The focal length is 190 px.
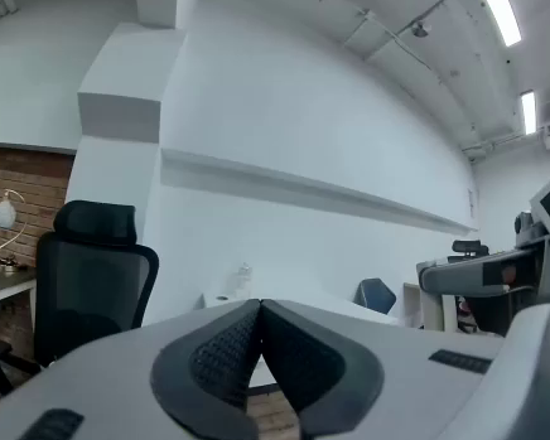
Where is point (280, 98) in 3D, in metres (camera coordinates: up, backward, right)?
(0.704, -0.986, 0.041)

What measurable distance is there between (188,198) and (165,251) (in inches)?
11.22

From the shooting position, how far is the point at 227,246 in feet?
3.160

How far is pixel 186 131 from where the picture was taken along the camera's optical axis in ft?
2.476

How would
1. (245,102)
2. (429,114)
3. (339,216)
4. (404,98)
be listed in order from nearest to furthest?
(245,102), (339,216), (404,98), (429,114)

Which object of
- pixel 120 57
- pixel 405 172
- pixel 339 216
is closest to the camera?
pixel 120 57

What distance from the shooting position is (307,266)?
116.0cm

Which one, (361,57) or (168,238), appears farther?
(361,57)

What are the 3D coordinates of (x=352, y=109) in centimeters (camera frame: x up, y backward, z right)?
(82.8, -125.8, 59.8)

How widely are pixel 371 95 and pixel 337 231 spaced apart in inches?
49.98

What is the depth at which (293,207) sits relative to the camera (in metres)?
1.141

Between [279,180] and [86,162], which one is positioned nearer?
[86,162]

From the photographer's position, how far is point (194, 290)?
88.0 centimetres

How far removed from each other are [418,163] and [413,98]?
1037 mm

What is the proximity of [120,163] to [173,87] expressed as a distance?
429mm

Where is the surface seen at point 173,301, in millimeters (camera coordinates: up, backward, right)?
(-413, -831, -493)

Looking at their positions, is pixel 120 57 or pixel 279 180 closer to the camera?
pixel 120 57

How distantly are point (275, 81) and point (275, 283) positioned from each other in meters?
1.201

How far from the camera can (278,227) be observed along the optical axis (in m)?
1.091

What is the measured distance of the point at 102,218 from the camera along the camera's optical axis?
0.492 metres

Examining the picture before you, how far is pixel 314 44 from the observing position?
1193 millimetres

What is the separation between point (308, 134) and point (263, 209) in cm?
51.8

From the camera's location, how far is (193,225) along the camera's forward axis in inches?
35.26
